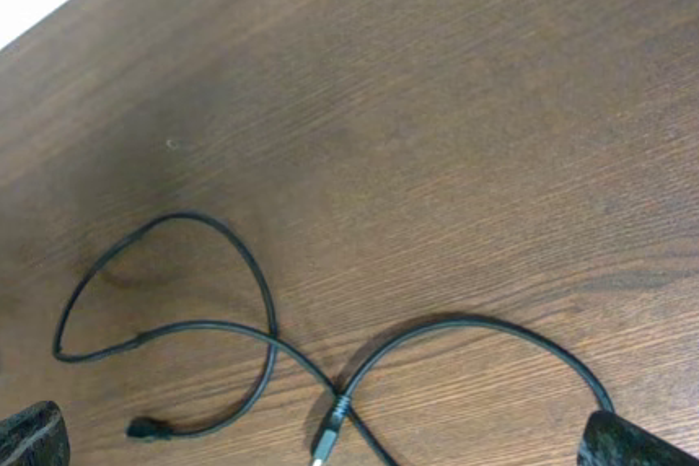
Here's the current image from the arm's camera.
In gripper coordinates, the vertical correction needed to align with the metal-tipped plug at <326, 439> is 18 centimeters down.
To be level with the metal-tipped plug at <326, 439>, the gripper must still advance 18 centimeters.
